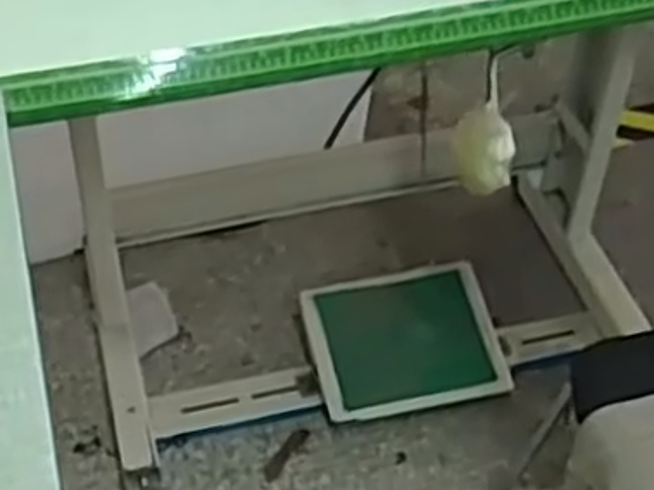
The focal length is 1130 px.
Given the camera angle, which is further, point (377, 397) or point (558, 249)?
point (558, 249)

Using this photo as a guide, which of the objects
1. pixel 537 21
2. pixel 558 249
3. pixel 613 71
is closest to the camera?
pixel 537 21

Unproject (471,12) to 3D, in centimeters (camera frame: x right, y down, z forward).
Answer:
(14.4, -23.2, 112.8)

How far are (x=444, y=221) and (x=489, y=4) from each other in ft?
2.51

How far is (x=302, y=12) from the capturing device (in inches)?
43.95

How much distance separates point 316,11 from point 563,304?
83.6cm

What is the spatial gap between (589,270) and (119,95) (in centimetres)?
96.4

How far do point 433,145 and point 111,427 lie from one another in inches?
24.32

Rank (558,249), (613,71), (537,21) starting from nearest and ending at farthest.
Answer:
(537,21)
(613,71)
(558,249)

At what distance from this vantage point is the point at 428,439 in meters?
1.64

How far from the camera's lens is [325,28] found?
3.594 ft

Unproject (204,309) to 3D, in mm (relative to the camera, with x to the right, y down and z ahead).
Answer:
(-196, 103, 1797)

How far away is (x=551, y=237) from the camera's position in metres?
1.83

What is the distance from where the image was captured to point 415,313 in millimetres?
1697

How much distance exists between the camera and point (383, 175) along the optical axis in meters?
1.86

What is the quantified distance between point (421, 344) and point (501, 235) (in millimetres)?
269

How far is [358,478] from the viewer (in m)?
1.59

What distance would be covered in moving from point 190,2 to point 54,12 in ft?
0.46

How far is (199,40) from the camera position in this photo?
1078mm

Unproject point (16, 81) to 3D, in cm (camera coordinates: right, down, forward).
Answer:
(-29.2, -15.3, 103.7)

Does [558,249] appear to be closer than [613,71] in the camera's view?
No

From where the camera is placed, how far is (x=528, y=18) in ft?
3.75
